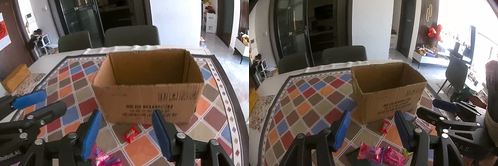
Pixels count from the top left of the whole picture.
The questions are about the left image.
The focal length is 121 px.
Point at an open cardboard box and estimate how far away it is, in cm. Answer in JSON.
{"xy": [148, 93], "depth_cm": 22.5}
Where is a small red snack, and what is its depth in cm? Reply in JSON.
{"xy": [131, 134], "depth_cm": 28.4}
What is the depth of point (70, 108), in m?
0.401
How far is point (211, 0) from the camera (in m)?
2.254
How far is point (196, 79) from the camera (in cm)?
24.4
